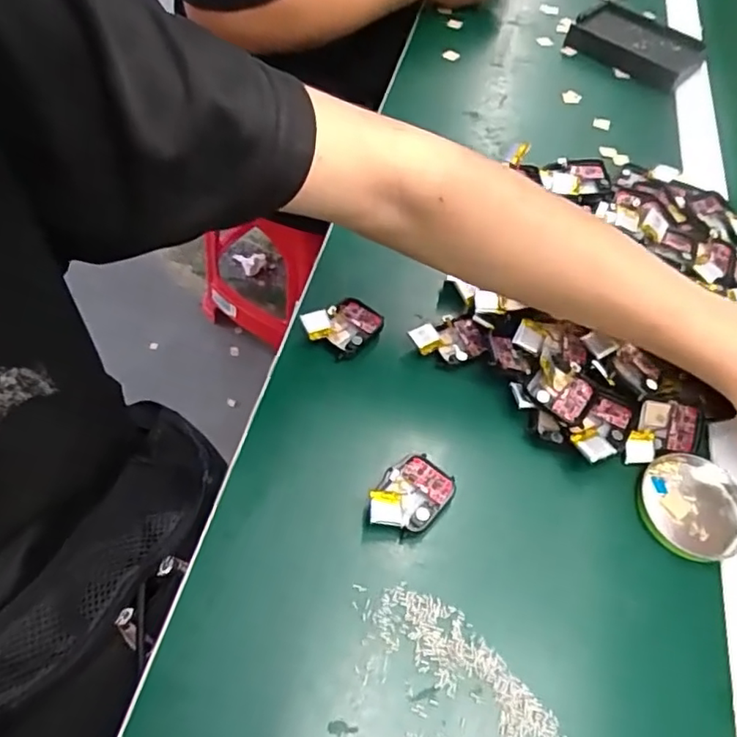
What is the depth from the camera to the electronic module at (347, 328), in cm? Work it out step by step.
Edges: (309, 340), (381, 315)
Physical size across the view: about 5.4 cm
Size in pixels = sqrt((381 - 309)^2 + (340 - 315)^2) = 76 px
Focal length: about 590 px
Distance from the camera = focal length * physical size / size in pixels = 590 * 5.4 / 76 = 41.9 cm
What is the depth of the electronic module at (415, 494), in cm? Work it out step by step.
Edges: (425, 455), (369, 525)
Physical size across the view: about 5.3 cm
Size in pixels = sqrt((425 - 369)^2 + (525 - 455)^2) = 90 px
Distance from the camera = focal length * physical size / size in pixels = 590 * 5.3 / 90 = 34.7 cm
